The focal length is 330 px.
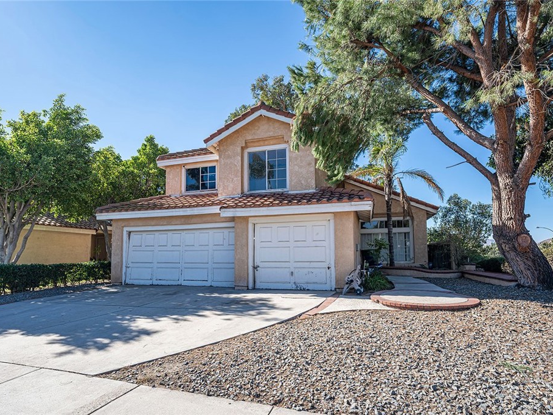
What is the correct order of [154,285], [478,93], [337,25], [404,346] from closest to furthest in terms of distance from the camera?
[404,346]
[478,93]
[337,25]
[154,285]

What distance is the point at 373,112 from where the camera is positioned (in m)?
11.0

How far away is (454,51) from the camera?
1131 centimetres

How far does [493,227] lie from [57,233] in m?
22.8

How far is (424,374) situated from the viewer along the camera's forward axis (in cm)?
399

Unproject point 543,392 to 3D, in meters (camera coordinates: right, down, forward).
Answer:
(2.85, 1.97, 3.59)

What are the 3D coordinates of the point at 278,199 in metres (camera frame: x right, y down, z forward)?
(0.05, -0.29, 11.47)

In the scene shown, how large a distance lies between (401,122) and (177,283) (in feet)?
34.4

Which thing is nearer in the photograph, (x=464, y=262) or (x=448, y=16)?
(x=448, y=16)

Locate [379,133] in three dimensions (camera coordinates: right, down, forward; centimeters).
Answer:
(368, -264, 1184)

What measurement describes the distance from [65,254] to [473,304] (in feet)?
73.0

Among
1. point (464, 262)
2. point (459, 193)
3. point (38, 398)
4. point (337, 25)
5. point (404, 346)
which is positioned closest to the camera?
point (38, 398)

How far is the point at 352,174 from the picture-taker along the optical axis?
59.6ft

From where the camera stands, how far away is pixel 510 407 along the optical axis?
10.8 ft

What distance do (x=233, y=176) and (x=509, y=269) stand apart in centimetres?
1383

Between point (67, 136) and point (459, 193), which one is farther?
point (459, 193)

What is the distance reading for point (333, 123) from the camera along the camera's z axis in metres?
11.1

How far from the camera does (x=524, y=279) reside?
9.87m

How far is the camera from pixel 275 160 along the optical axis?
1316 centimetres

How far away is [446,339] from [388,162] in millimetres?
13480

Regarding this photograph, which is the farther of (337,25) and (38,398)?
(337,25)

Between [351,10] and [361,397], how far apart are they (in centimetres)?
991

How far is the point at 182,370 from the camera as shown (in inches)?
168
